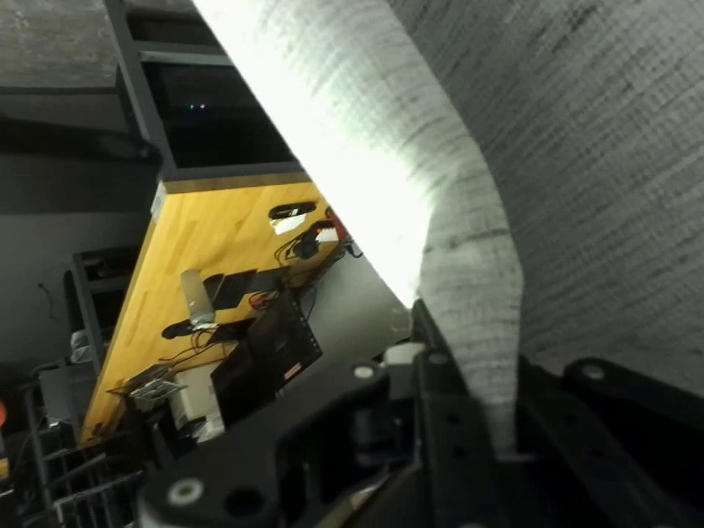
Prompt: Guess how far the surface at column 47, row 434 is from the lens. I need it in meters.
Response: 4.158 m.

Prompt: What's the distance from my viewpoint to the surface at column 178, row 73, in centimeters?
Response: 179.8 cm.

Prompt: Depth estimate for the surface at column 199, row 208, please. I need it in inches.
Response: 63.1 in.

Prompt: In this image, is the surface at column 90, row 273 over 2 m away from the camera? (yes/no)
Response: Yes.

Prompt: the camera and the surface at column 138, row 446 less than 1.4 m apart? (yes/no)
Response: No.

